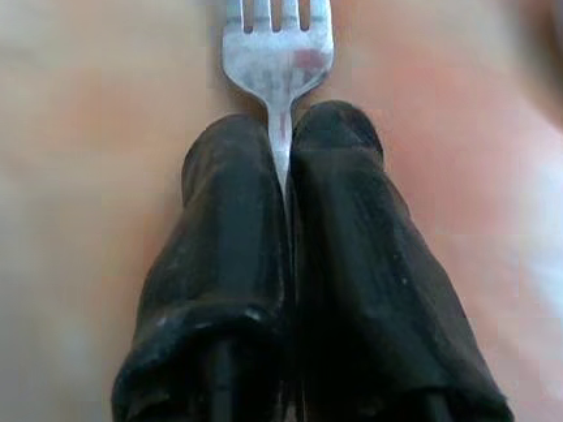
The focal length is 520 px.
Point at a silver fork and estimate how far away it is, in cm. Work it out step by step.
Position in the image: (282, 64)
Endpoints: (223, 49), (332, 49)
Apparent span = 332 - 223 = 109 px
Actual span ≈ 2.3 cm
Depth = focal length * actual span / apparent span = 520 * 2.3 / 109 = 11.0 cm
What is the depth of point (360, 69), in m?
0.11
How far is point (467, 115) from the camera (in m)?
0.10
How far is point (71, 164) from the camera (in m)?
0.10
